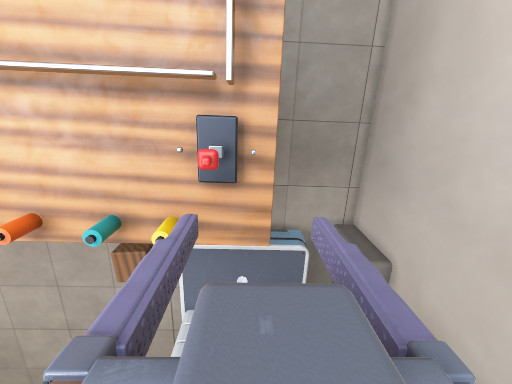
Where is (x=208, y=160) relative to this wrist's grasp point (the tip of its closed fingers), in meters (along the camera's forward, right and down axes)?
(0.085, -0.051, -0.059)

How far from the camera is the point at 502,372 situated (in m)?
0.486

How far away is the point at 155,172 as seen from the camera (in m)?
0.372

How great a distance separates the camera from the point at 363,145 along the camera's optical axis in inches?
42.18

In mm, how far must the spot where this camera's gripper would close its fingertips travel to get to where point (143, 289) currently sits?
90

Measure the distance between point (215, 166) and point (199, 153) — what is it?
2.3 cm

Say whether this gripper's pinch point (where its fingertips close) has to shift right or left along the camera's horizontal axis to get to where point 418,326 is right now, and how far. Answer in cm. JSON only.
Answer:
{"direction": "right", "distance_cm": 5.4}

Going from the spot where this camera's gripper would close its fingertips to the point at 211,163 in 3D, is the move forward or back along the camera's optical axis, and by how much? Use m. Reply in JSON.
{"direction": "forward", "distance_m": 0.094}

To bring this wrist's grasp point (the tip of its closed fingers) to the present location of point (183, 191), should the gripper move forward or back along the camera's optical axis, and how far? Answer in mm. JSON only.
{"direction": "forward", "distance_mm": 216}

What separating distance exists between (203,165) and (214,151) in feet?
0.072

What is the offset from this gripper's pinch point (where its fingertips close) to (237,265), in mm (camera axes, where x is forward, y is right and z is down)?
(821, -78, 287)

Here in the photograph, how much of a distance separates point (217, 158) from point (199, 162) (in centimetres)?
2.1

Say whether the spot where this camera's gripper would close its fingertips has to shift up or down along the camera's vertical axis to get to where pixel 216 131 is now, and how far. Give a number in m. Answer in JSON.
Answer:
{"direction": "up", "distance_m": 0.112}

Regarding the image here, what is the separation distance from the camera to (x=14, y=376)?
56.58 inches

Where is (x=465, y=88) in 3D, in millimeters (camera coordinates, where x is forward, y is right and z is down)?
(589, 530, -262)

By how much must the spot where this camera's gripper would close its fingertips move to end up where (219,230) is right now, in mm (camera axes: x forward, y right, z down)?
(238, -63, 43)

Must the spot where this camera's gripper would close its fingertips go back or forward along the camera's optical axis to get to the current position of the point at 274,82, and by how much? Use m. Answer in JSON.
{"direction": "forward", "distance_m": 0.171}

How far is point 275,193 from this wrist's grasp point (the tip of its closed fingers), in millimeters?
967

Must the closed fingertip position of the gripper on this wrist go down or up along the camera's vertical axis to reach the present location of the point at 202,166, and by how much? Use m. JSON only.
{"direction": "up", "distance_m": 0.054}

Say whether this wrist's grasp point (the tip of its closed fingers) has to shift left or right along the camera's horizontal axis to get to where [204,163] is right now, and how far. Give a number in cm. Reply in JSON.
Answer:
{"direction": "left", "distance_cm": 5.5}
